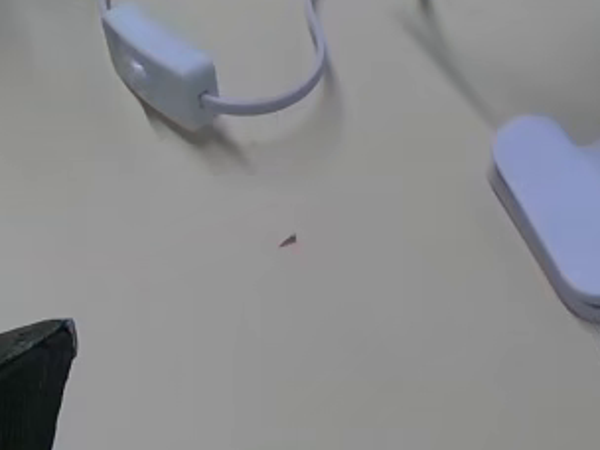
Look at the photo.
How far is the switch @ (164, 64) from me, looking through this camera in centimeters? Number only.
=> 25.8
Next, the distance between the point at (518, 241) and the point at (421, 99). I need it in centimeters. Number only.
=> 7.1
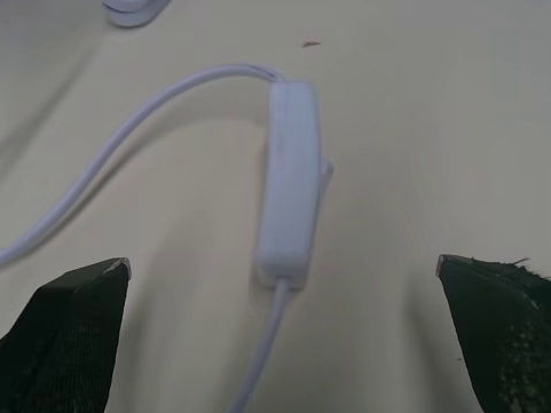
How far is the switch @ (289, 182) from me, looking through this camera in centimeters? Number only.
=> 12.2
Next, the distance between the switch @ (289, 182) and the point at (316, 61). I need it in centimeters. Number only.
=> 8.0
